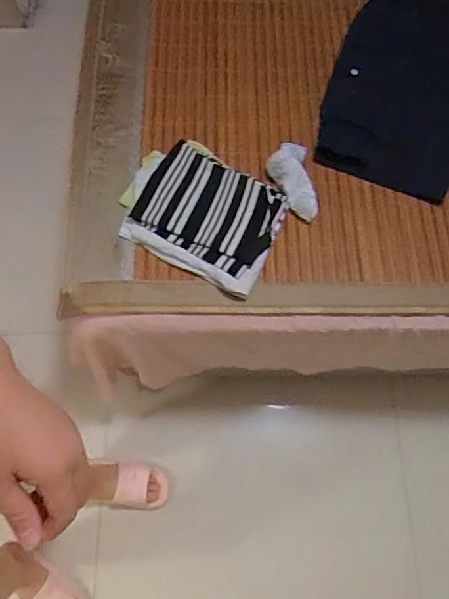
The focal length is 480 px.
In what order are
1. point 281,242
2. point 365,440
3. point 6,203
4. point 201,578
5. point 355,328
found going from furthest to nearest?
point 6,203 → point 365,440 → point 201,578 → point 281,242 → point 355,328

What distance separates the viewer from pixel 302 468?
133.7 cm

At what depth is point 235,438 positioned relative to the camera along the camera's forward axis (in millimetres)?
1330

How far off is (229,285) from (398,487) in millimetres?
823

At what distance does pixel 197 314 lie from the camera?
0.911 meters

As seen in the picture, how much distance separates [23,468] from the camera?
318 millimetres

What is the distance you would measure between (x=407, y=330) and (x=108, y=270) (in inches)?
23.62

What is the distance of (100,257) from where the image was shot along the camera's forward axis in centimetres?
99.7

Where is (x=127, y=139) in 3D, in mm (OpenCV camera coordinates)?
(-231, -379, 1134)

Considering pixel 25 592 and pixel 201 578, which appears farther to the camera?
pixel 201 578

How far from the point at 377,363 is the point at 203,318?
46.4cm

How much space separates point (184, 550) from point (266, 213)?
34.34 inches

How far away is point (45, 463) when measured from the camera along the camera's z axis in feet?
1.061

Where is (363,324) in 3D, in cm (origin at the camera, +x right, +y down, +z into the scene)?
(26.7, 4.7, 91.9)

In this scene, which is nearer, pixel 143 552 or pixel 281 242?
pixel 281 242

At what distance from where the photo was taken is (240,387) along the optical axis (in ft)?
4.489

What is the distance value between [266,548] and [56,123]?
1270 millimetres

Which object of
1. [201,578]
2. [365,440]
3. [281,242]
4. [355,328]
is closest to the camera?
[355,328]

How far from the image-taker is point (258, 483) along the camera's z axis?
4.301 ft

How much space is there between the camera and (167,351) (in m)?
1.026

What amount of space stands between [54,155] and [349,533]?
1.321 meters

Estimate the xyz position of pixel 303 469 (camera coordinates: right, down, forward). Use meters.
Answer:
(0.221, 0.474, 1.336)
